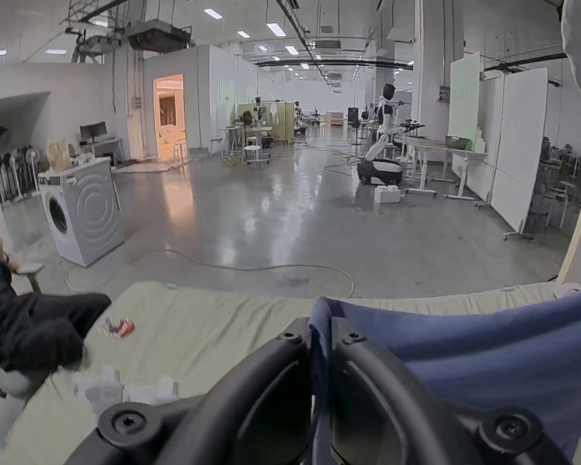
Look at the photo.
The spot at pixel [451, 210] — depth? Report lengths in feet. 9.4 ft.
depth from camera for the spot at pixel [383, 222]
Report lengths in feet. 8.8 ft.
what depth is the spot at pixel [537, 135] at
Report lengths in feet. 5.3 ft.
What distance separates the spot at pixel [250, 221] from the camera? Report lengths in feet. 9.3 ft.
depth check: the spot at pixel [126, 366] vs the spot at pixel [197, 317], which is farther The spot at pixel [197, 317].
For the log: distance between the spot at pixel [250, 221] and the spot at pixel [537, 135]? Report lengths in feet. 10.2 ft.
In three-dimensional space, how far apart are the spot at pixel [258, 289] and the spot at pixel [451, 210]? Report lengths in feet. 8.4 ft.
